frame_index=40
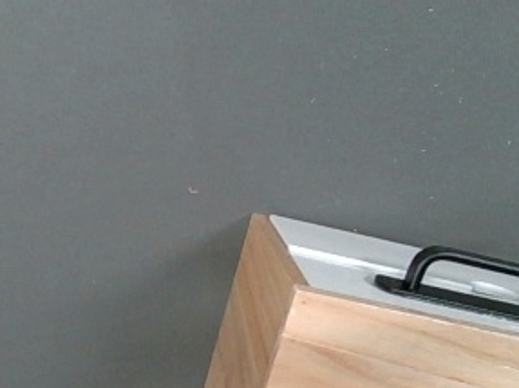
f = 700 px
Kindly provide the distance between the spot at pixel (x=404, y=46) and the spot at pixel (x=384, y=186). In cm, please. 11.5
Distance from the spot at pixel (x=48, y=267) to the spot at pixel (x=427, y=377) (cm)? 33.6
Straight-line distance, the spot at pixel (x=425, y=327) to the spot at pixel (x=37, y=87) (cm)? 35.8
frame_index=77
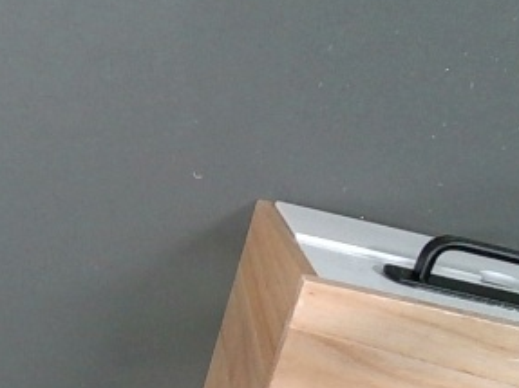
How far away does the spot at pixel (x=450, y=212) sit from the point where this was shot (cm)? 63.6
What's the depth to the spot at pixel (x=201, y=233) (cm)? 61.1
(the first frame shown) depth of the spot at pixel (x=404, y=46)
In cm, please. 61.3
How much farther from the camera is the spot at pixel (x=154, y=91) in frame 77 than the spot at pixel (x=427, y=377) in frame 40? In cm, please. 13.9
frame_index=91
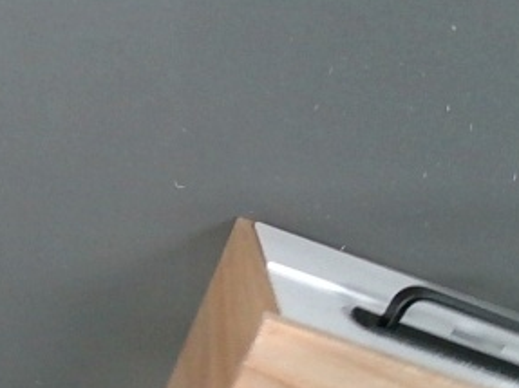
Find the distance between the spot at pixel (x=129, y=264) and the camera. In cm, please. 58.7
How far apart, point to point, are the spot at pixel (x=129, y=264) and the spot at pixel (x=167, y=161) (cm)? 9.4
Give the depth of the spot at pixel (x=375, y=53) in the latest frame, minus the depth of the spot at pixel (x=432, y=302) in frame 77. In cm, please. 13.5
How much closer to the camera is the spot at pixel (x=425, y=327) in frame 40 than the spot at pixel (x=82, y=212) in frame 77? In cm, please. 15.8
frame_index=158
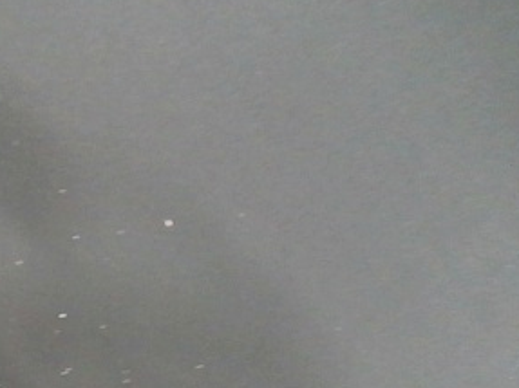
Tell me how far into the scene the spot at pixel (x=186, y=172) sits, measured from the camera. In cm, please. 27.7
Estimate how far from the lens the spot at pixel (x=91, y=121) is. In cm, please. 27.1
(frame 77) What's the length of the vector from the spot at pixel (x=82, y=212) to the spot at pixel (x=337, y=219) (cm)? 21.4
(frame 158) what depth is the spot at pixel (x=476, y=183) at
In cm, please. 28.9
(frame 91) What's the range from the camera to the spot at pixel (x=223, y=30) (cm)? 55.2
